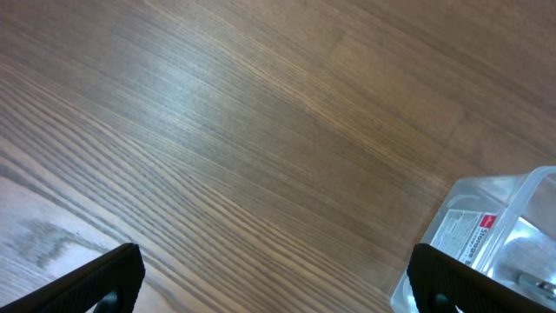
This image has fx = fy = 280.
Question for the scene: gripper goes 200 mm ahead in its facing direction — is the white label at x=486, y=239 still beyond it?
No
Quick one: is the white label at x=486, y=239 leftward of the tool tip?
No
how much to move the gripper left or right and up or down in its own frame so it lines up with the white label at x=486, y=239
162 mm to the right, then 81 mm down
